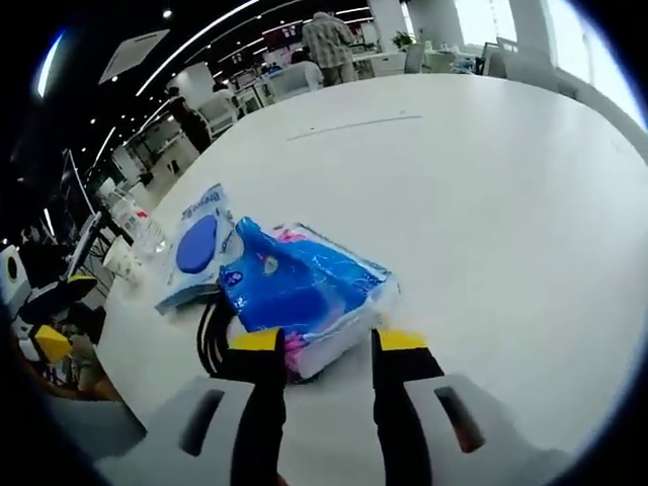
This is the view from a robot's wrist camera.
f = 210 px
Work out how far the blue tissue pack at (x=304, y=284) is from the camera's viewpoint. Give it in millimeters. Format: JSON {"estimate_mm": 127}
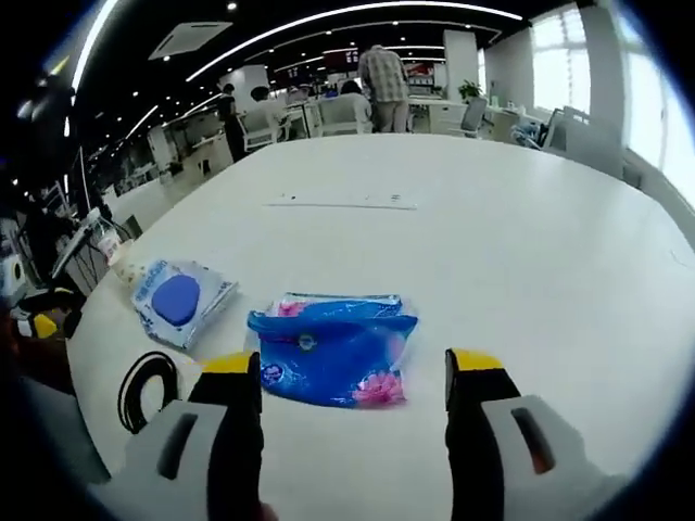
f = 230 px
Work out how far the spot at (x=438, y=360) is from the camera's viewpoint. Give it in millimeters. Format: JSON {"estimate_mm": 163}
